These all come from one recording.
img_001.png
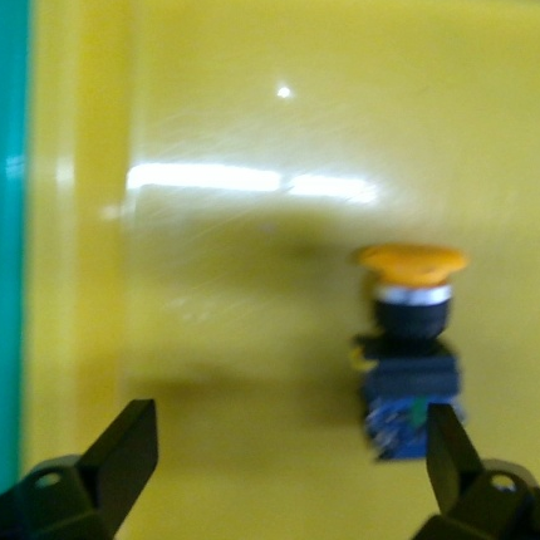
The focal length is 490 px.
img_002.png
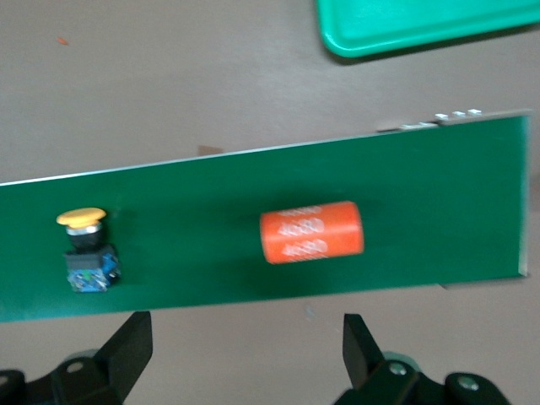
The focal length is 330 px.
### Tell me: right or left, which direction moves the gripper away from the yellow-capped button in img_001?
left

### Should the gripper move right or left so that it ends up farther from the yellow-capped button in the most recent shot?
right

